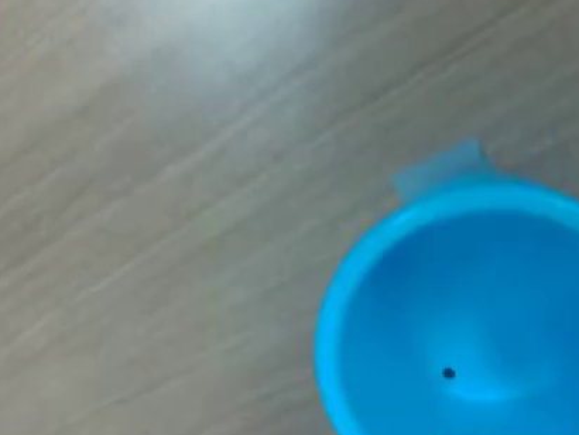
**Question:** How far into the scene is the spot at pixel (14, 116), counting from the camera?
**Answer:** 0.326 metres

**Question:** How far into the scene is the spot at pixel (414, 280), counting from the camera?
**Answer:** 0.302 metres

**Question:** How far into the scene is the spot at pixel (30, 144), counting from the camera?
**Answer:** 0.328 metres

